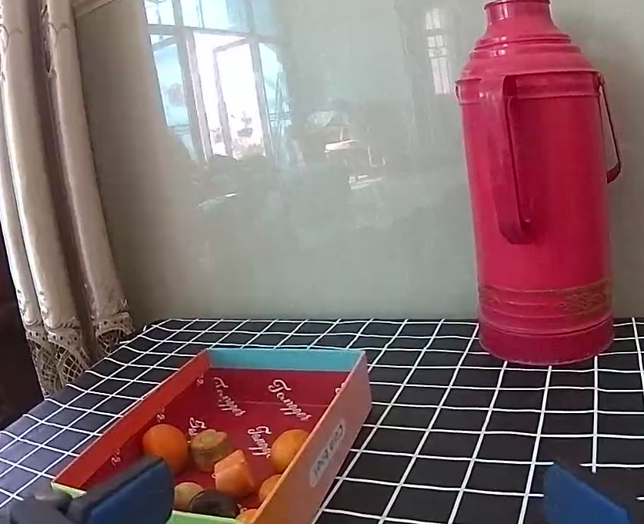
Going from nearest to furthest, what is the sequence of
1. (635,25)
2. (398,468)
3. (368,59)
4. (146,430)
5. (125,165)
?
1. (398,468)
2. (146,430)
3. (635,25)
4. (368,59)
5. (125,165)

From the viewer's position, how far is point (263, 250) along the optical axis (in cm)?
79.1

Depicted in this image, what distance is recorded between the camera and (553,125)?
0.464 m

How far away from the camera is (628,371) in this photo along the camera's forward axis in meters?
0.471

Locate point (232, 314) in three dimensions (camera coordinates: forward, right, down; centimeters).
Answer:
(83.8, -13.2, 7.5)

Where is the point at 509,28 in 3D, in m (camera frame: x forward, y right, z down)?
(0.483, 0.169, -0.221)

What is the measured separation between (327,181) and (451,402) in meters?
0.351

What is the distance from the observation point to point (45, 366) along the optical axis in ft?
2.669

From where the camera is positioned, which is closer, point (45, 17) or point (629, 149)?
point (629, 149)

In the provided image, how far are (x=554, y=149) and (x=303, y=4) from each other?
38.6 centimetres

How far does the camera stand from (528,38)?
1.539 feet

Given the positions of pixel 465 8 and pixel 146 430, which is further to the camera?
pixel 465 8

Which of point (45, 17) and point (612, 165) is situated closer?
point (612, 165)

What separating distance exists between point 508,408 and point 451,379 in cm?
7.9

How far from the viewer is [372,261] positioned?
0.729 m

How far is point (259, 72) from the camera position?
731 millimetres

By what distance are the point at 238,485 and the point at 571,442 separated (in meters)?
0.248

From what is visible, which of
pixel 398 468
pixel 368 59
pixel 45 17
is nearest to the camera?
pixel 398 468

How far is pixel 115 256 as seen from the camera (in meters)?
0.908

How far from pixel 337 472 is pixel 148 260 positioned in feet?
1.902

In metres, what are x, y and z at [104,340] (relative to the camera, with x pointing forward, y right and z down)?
(0.835, -0.337, 0.115)

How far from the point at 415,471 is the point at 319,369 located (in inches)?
5.58

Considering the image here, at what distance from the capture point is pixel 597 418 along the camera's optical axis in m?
0.408
